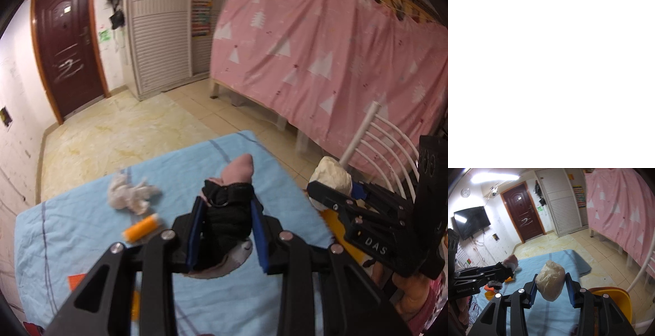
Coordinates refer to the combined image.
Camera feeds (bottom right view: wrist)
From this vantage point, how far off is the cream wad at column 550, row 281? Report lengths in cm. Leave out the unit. 8.6
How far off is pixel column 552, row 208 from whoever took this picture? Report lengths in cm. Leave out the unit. 170.2
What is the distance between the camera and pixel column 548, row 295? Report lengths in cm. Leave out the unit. 8.9
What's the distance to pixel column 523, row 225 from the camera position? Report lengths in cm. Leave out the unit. 237.2
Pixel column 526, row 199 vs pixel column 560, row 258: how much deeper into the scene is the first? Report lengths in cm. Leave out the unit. 164.8
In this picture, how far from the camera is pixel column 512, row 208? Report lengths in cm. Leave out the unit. 197.2
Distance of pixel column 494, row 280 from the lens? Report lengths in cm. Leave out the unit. 11.9
